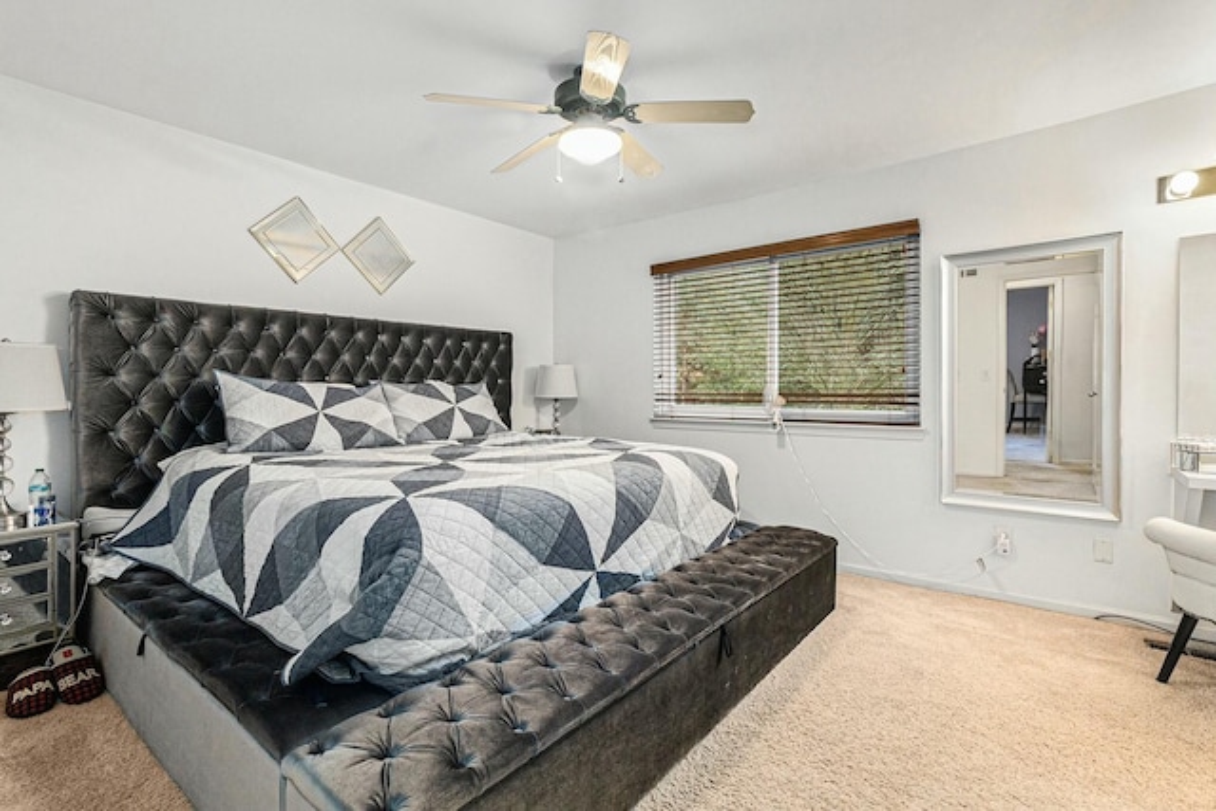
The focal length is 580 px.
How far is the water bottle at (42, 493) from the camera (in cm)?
228.7
